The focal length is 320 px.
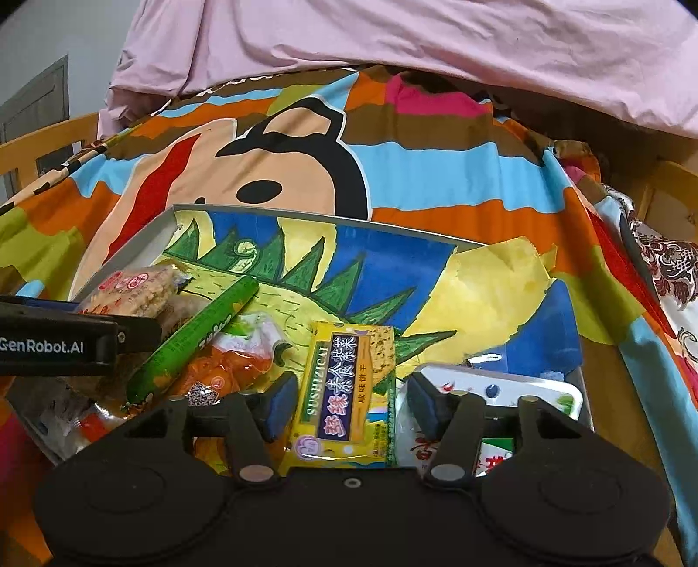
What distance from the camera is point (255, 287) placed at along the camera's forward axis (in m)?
0.243

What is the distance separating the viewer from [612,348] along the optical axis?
0.194 metres

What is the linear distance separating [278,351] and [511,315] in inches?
6.50

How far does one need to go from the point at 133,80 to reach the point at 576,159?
840 millimetres

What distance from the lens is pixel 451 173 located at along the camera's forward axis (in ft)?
1.060

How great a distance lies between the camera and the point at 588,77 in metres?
0.300

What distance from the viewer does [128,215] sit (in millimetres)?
306

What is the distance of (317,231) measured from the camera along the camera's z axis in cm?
27.5

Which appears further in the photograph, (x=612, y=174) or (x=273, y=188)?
(x=612, y=174)

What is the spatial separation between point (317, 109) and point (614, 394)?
422 millimetres

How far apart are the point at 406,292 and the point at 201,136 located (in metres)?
0.324

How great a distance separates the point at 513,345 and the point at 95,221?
1.448 ft

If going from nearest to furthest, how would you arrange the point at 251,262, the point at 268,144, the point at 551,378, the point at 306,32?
the point at 551,378 → the point at 251,262 → the point at 268,144 → the point at 306,32

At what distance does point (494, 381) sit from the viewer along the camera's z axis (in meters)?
0.154

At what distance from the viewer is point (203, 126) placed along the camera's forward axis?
0.365m

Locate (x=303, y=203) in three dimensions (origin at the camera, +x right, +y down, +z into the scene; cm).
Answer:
(-5.0, -9.9, 32.2)

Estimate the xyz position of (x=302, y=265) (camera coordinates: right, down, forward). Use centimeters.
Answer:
(-4.1, -2.9, 26.8)

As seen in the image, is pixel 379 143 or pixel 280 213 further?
pixel 379 143

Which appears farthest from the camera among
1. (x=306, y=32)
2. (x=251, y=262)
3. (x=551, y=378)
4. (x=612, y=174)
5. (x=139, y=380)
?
(x=612, y=174)

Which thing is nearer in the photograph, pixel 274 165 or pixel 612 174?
pixel 274 165

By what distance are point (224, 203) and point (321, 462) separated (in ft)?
0.909

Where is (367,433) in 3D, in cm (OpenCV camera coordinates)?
(0.8, 6.6, 15.2)

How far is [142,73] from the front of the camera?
0.453 meters
